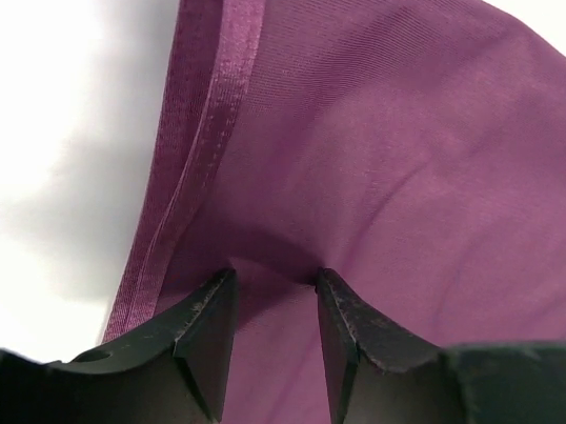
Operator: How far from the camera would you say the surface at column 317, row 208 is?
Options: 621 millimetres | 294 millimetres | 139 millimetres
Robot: 139 millimetres
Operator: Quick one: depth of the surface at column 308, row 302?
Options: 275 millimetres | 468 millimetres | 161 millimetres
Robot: 161 millimetres
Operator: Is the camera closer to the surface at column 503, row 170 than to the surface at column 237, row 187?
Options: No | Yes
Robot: No
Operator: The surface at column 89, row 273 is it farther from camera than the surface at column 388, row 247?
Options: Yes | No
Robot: No
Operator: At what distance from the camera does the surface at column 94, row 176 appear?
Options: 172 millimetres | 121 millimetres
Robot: 121 millimetres
